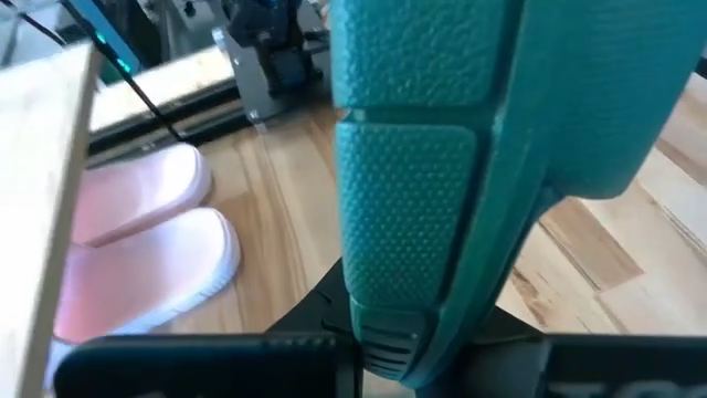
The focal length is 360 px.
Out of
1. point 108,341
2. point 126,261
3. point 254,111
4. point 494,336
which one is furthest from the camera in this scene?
point 254,111

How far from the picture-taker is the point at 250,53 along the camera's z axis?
42.7 cm

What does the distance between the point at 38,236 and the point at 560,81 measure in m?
0.231

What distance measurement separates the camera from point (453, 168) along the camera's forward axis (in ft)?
0.153

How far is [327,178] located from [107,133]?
273 mm

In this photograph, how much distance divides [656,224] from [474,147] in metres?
0.311

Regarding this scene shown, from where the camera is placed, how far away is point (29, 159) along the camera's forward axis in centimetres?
21.0

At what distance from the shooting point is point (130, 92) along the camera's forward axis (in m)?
0.463

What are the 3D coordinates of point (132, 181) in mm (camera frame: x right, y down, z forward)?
(-217, -20, 344)

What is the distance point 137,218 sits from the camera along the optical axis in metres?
0.319

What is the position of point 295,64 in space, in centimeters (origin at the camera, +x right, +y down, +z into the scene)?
(-6.3, -14.4, 37.3)

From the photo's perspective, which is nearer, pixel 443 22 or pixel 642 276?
pixel 443 22

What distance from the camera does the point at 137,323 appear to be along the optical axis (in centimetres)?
27.9

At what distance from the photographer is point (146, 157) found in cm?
35.9

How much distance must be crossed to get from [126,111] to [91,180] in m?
0.120

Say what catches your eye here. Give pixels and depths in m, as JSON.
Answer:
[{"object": "textured footbed", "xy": [409, 199], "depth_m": 0.050}]

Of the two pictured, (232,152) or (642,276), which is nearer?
(642,276)

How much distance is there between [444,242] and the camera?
5.2 cm
